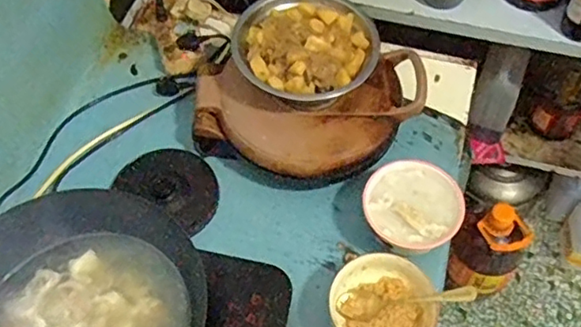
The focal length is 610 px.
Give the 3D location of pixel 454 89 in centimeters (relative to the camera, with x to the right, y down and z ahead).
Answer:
(27.7, -12.5, 102.0)

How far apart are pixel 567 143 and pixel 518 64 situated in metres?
0.31

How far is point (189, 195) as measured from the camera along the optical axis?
892 millimetres

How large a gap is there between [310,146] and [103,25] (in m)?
0.46

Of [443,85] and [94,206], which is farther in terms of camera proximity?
[443,85]

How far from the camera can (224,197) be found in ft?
2.96

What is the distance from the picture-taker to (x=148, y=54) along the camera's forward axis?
1059 millimetres

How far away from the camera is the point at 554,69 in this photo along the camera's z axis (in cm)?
123.8

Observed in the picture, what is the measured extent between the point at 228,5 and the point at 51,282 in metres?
0.62

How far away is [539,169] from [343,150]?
71.1 centimetres

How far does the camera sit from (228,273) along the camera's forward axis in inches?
31.43

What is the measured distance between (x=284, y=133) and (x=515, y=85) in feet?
1.90

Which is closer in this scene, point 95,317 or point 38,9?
point 95,317

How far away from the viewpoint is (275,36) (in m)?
0.86

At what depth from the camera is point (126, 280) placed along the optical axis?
0.77m

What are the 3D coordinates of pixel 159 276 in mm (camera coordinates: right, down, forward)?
(-167, 144, 775)

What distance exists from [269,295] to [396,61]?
15.96 inches

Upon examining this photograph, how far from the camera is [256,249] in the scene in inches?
34.05

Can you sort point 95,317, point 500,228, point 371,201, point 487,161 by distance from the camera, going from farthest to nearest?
point 487,161, point 500,228, point 371,201, point 95,317

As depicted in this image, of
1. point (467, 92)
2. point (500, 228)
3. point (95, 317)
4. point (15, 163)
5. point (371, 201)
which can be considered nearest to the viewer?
point (95, 317)

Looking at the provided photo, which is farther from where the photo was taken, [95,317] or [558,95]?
[558,95]

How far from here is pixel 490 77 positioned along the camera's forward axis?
118.0cm

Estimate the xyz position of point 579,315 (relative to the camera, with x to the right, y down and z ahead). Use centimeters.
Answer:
(67.7, 35.7, 138.5)
